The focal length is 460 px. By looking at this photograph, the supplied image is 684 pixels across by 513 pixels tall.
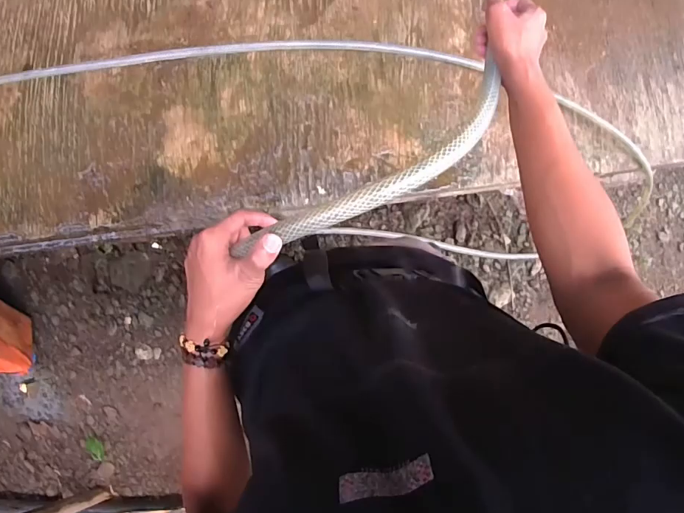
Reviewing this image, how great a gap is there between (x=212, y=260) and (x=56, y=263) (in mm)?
1120

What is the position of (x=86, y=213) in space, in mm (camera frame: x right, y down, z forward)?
(-517, -72, 807)

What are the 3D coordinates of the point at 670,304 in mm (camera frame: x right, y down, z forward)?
(216, 39, 244)

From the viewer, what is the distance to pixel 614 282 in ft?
1.011

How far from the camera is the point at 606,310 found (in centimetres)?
29.3

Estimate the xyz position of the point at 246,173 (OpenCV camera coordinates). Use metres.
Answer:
(-0.186, -0.157, 0.857)

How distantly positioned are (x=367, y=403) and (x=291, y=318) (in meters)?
0.166

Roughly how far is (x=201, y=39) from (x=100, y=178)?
346mm

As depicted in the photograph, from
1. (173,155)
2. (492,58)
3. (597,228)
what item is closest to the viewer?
(597,228)

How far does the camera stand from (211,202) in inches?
33.37

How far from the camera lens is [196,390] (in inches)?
16.04

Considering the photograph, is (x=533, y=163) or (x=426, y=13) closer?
(x=533, y=163)

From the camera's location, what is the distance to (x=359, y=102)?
2.901 feet

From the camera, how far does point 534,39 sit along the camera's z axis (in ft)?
1.327

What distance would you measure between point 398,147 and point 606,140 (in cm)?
57.0

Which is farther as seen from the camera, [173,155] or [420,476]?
[173,155]

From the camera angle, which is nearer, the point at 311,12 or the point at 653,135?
the point at 311,12

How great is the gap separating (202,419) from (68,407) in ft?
3.906

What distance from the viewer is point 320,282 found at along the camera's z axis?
43.5cm

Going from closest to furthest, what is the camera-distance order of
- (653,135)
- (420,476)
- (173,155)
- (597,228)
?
(420,476) → (597,228) → (173,155) → (653,135)

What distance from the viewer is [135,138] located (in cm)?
81.2

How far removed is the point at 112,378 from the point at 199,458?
1.081 m

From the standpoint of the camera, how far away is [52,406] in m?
1.233
